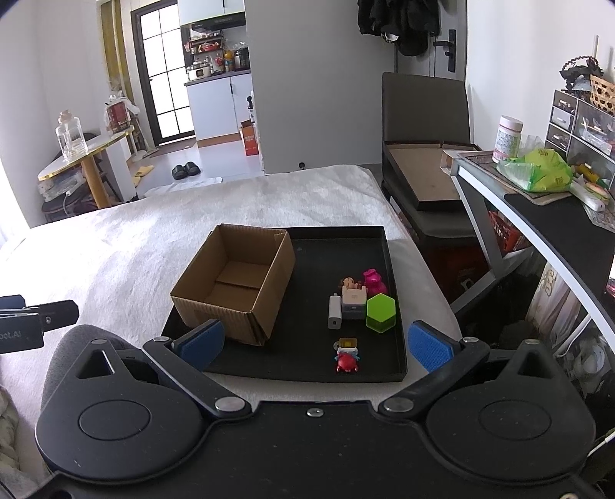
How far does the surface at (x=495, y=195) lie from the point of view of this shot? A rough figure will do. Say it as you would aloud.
Thirty-two centimetres
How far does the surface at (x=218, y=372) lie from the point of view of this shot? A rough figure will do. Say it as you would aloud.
Thirty-six centimetres
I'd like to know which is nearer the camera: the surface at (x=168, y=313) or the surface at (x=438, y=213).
The surface at (x=168, y=313)
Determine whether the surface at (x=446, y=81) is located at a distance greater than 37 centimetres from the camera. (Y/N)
Y
